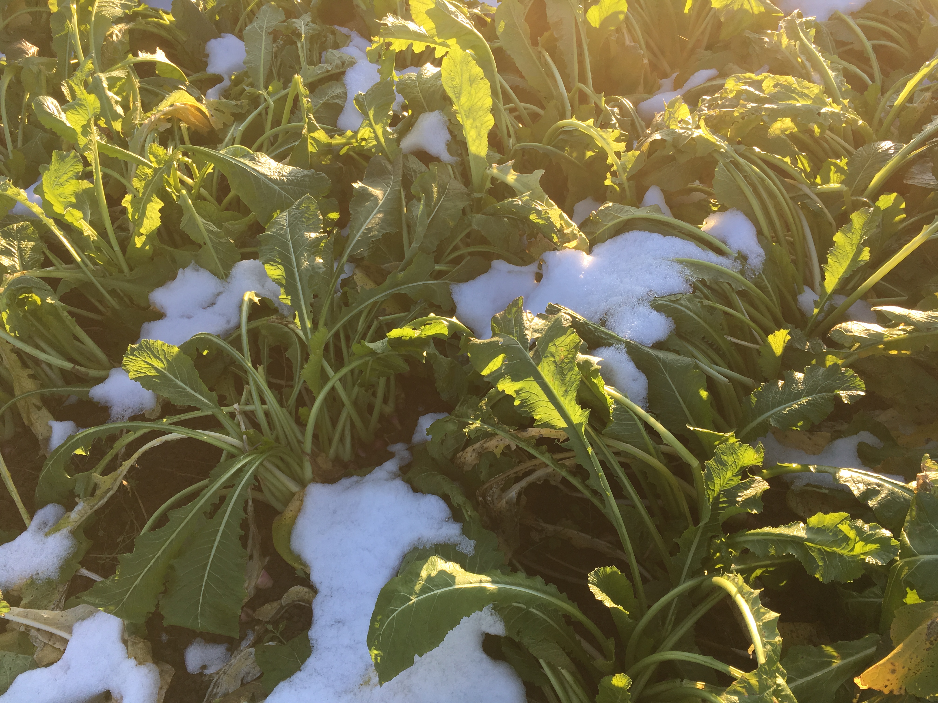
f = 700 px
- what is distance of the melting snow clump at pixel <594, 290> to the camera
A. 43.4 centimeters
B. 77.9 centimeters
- B
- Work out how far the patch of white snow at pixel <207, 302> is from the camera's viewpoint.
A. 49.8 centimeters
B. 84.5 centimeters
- B
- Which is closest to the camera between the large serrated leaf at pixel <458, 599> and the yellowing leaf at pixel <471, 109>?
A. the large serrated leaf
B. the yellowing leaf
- A
